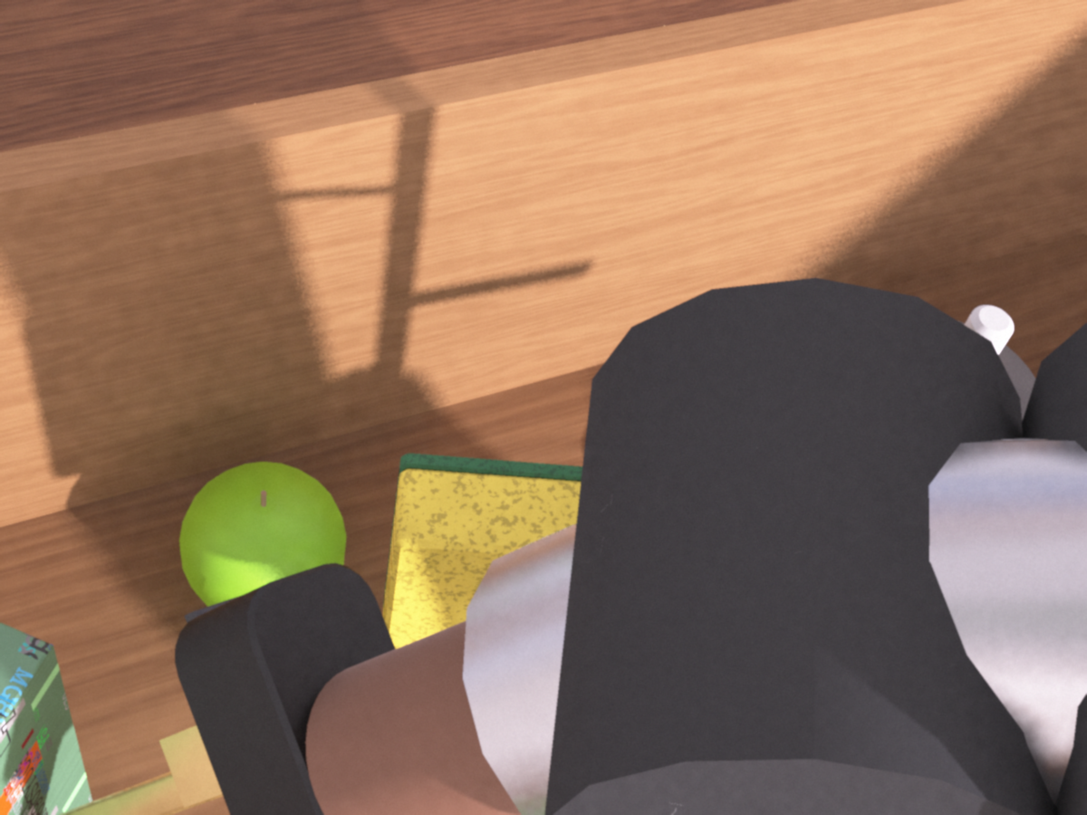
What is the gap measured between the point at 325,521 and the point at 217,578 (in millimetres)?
54

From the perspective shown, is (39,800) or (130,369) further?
(130,369)

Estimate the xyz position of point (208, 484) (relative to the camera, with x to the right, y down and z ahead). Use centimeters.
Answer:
(-15.5, 3.6, 71.4)

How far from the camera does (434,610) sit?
565 millimetres

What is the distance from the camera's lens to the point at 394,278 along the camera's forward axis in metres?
0.713

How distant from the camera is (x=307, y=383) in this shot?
29.68 inches

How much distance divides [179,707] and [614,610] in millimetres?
433

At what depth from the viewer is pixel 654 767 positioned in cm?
29.6

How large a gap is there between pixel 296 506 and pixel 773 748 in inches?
17.27

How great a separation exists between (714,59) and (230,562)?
310 millimetres

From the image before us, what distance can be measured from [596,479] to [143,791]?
22.1cm

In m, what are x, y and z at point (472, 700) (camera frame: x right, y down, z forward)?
(-0.017, 0.071, 0.370)

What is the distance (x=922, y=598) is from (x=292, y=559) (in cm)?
42.7

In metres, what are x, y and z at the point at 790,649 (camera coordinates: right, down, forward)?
(0.048, 0.047, 0.299)

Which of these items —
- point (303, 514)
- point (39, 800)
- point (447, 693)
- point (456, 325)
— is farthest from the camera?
point (456, 325)

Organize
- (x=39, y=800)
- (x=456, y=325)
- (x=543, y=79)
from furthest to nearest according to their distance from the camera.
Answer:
(x=456, y=325), (x=543, y=79), (x=39, y=800)

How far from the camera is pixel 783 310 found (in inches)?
13.75

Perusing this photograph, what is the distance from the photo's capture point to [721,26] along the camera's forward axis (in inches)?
26.93

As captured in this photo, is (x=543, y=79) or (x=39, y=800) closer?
(x=39, y=800)

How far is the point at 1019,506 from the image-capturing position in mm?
314

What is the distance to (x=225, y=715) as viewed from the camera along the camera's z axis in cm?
44.1

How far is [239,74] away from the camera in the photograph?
191.3cm
